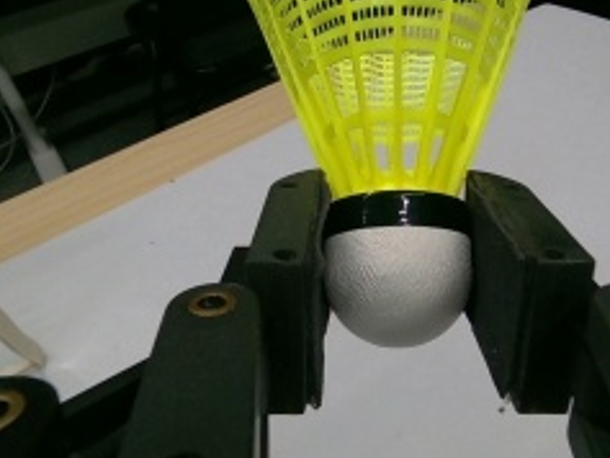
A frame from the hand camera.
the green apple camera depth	not visible
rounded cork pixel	<397, 284>
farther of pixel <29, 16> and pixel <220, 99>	pixel <29, 16>
